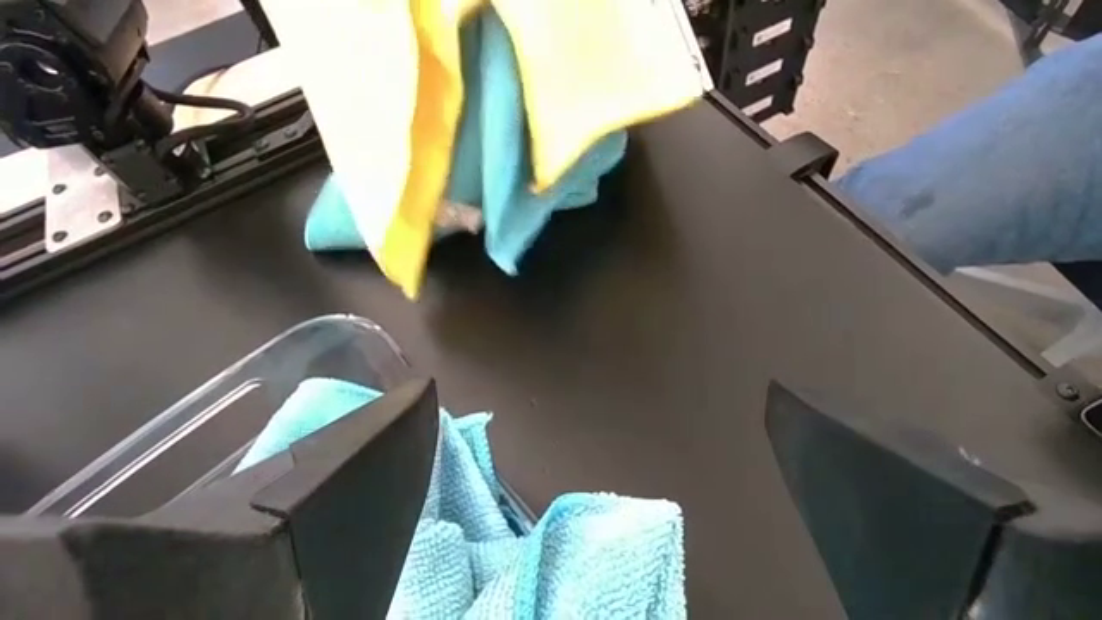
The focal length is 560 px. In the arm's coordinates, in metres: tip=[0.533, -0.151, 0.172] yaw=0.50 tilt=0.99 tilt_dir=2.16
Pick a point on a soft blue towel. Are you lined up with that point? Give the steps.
Soft blue towel: at (591, 565)
Going straight down, the gripper lands at: (631, 581)
Offset right in the picture ≈ -0.009 m
Offset up in the picture ≈ -0.017 m, after correcting for the viewing angle (in raw pixels, the point is above the landing spot)
Picture right, in the arm's axes = (cos(yaw), sin(yaw)) = (cos(0.50), sin(0.50)) = (0.878, 0.479)
Picture up, in the arm's axes = (-sin(yaw), cos(yaw)) = (-0.479, 0.878)
Move = offset right × picture right + offset up × picture up = -0.009 × (0.878, 0.479) + (-0.017) × (-0.479, 0.878) = (0.000, -0.019) m
New position = tip + move = (0.533, -0.151) + (0.000, -0.019) = (0.533, -0.170) m
Distance to move = √(0.000² + (-0.019)²) = 0.019 m
Lined up (within 0.02 m)? 0.019 < 0.02, so yes
